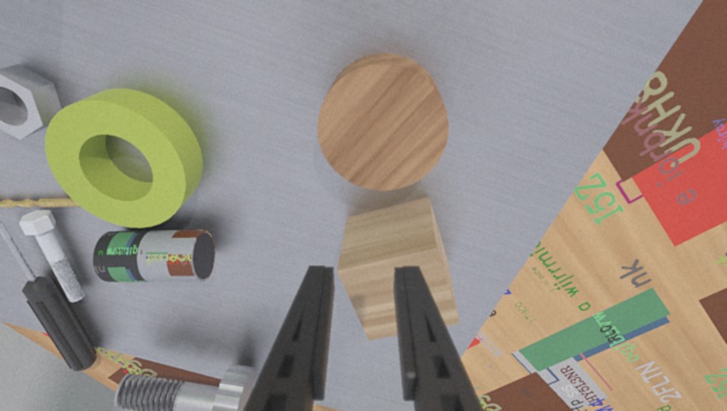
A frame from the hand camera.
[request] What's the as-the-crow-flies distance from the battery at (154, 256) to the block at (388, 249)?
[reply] About 4.5 inches.
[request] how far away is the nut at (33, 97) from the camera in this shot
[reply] Close to 6.8 inches.
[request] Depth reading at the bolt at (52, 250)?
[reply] I'd estimate 8.6 inches.
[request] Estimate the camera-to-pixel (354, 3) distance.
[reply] Approximately 6.3 inches.
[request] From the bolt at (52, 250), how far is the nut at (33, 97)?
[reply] About 3.4 inches.
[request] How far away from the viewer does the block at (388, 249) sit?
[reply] Roughly 6.8 inches.
